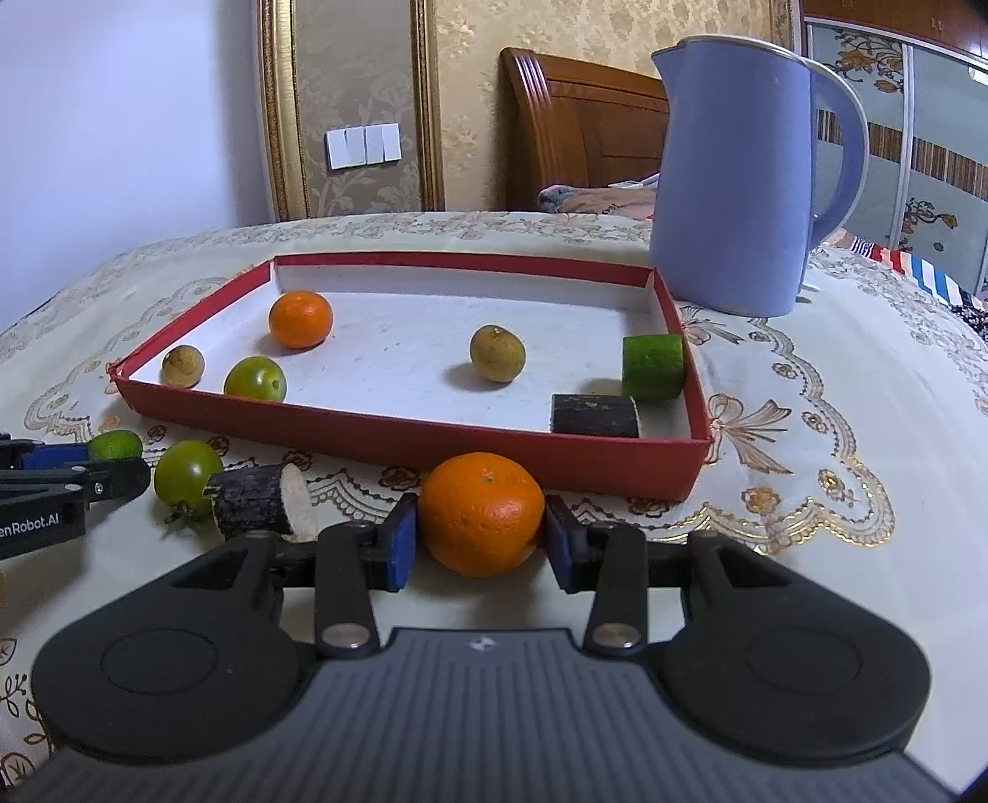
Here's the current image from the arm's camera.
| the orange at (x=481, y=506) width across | 3 cm |
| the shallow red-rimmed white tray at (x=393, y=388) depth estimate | 25 cm |
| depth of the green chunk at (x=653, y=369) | 21 cm |
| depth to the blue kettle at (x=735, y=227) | 31 cm |
